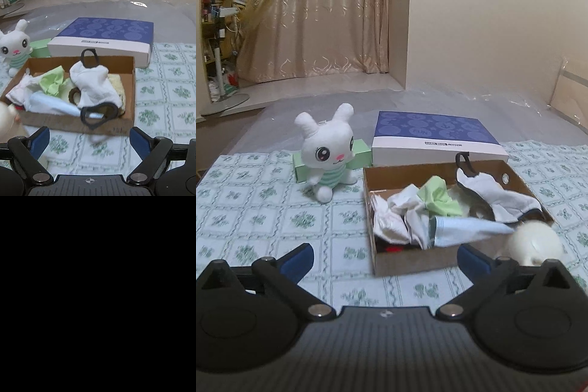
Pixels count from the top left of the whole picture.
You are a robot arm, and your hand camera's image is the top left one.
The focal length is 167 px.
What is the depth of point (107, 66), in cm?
47.6
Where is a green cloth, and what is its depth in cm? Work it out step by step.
Position in the image: (52, 83)
Edges: (42, 89), (64, 78)
Apparent size = sqrt((64 - 42)^2 + (89 - 78)^2) = 25 px
True size ≈ 6.2 cm
Depth = focal length * true size / apparent size = 167 * 6.2 / 25 = 41.4 cm
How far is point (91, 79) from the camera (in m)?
0.372
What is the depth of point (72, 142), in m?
0.352
